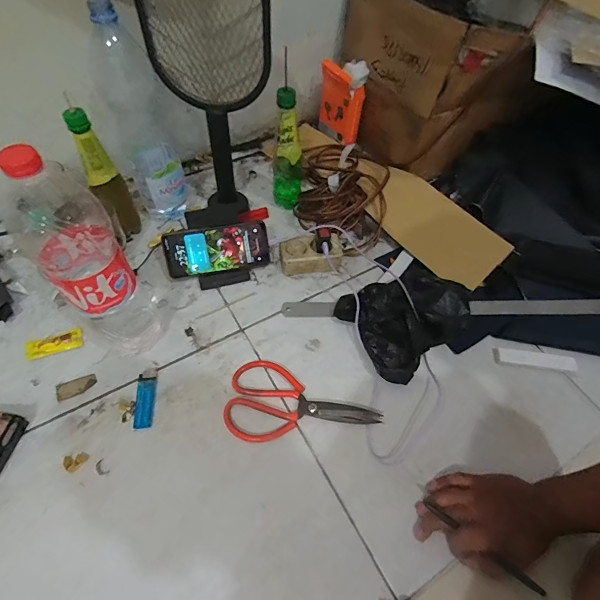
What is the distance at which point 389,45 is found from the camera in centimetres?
66.4

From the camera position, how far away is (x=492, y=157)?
0.748m

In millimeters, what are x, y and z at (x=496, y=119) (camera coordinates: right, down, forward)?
(398, -364, 752)

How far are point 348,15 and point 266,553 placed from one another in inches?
35.63

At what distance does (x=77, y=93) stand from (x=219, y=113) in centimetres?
20.5

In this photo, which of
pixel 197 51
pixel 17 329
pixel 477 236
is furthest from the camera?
pixel 477 236

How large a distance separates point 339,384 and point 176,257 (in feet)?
1.090

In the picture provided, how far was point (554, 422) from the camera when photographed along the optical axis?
1.748ft

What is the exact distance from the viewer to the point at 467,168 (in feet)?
2.515

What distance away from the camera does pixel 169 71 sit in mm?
540

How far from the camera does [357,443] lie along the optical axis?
50.8 centimetres

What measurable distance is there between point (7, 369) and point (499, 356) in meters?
0.741

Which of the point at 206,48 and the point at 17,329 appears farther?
the point at 17,329

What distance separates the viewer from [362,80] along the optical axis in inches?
29.30

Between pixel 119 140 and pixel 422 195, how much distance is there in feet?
1.753

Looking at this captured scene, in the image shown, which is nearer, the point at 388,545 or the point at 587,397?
the point at 388,545

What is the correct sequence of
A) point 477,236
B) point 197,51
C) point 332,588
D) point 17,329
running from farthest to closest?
1. point 477,236
2. point 17,329
3. point 197,51
4. point 332,588

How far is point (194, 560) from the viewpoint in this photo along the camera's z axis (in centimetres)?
42.2

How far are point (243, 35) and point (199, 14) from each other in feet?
0.193

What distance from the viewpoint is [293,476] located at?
483 mm

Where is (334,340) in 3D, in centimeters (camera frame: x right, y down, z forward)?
(5.4, 6.5, 59.3)

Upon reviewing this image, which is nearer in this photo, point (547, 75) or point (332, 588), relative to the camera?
point (332, 588)

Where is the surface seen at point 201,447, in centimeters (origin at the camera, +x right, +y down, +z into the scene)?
(-13.1, 19.7, 49.6)
